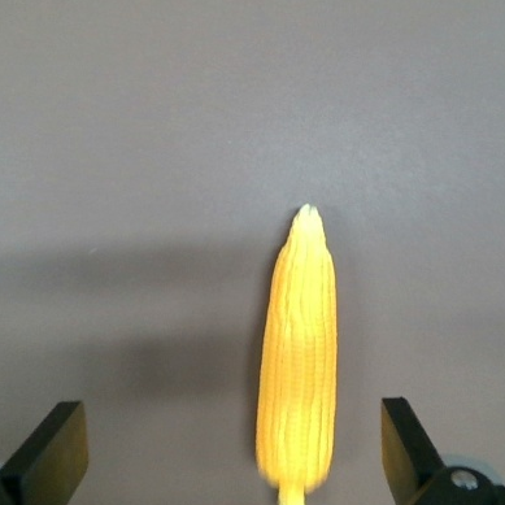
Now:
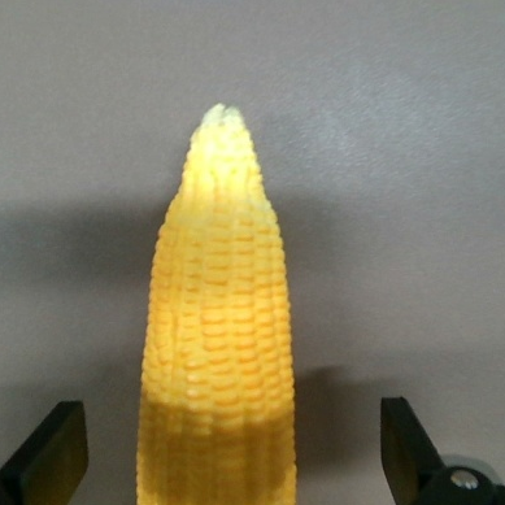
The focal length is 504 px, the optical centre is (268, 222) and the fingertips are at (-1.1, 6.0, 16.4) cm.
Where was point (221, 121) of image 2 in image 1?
[309, 213]
